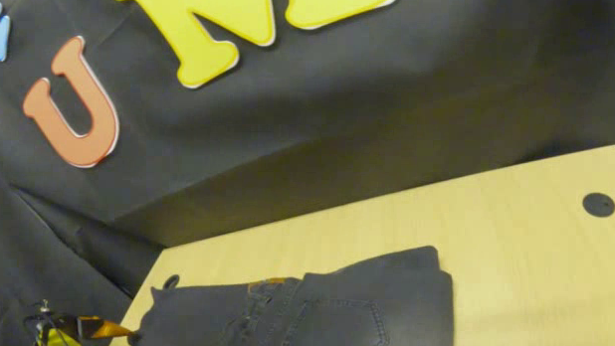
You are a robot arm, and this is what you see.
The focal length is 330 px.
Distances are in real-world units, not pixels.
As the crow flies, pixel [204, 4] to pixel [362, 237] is 20.9 inches.
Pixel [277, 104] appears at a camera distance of 20.5 inches.
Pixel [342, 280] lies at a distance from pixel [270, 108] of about 13.0 inches.
